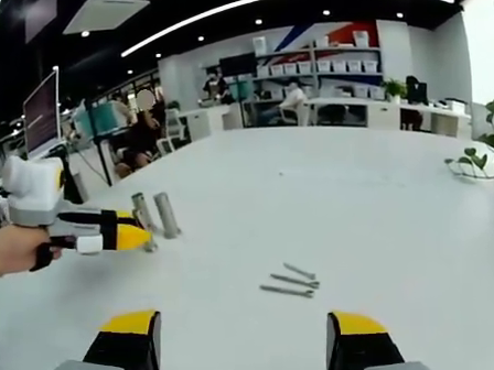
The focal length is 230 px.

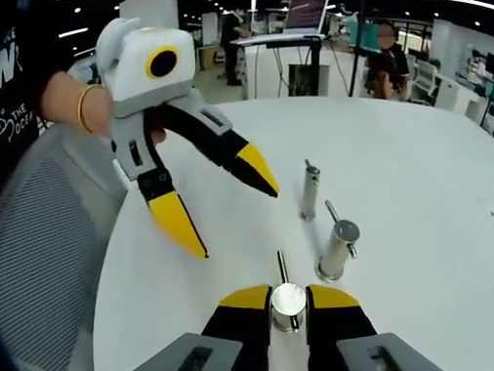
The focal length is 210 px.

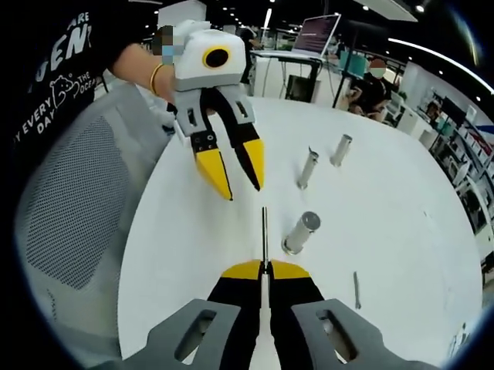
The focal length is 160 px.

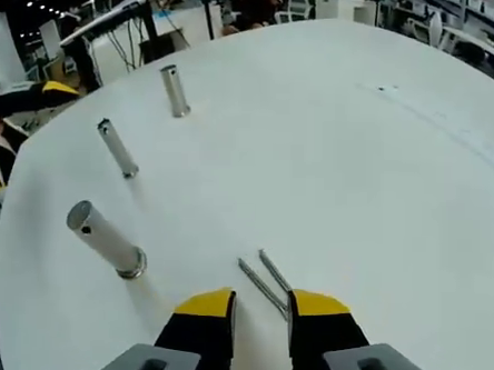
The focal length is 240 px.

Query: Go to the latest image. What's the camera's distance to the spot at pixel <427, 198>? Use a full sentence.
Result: Relative to the camera, the spot at pixel <427, 198> sits at a depth of 15.6 cm.
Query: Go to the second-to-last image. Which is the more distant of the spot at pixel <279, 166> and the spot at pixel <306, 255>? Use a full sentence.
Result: Checking the spot at pixel <279, 166> against the spot at pixel <306, 255>, the farther from the camera turns out to be the spot at pixel <279, 166>.
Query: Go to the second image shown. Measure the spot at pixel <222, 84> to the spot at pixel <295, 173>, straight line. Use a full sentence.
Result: The spot at pixel <222, 84> and the spot at pixel <295, 173> sit about 366.1 cm from each other.
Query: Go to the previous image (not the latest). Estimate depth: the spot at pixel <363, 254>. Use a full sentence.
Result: The camera is separated from the spot at pixel <363, 254> by 17.8 cm.
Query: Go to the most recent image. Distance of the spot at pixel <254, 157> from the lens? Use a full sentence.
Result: The distance between the camera and the spot at pixel <254, 157> comes out to 21.0 cm.
